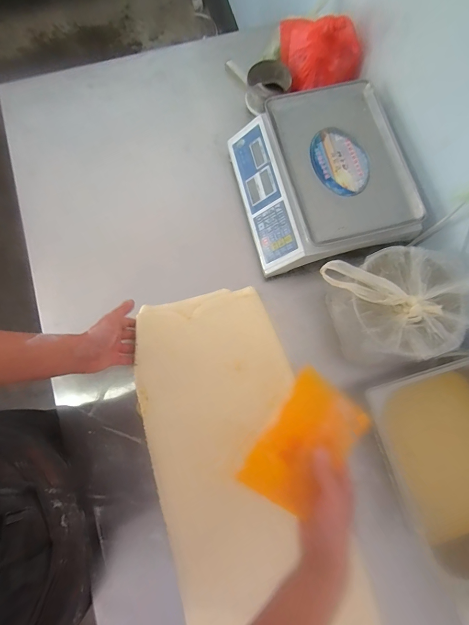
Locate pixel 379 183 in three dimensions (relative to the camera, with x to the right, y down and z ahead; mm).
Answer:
(283, -253, 636)

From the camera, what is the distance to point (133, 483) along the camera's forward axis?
609 millimetres

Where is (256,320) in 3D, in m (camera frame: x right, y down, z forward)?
(0.048, 0.018, 0.698)

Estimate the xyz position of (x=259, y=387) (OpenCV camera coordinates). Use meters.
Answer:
(0.054, 0.164, 0.709)

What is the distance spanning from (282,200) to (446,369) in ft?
1.436

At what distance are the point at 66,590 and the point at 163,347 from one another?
403mm

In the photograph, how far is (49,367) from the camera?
480 millimetres

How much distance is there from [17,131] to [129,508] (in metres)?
0.856

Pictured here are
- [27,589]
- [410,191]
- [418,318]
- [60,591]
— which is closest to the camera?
[27,589]

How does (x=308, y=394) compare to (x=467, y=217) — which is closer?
(x=308, y=394)

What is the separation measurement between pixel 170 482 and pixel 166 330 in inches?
12.46

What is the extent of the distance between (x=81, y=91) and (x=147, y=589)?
1.118m

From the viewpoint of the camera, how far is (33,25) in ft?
5.880

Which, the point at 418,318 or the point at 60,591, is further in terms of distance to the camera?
the point at 418,318

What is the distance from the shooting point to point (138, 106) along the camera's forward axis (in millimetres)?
839

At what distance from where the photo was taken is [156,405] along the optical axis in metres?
0.701

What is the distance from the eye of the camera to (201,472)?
2.238 feet

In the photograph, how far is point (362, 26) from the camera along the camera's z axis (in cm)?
69.9

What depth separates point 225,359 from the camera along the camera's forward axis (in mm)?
710

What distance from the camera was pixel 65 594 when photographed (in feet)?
1.511

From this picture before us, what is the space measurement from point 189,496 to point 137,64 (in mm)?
1028

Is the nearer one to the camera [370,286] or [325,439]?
[325,439]

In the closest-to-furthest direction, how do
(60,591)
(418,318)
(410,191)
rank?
1. (60,591)
2. (418,318)
3. (410,191)
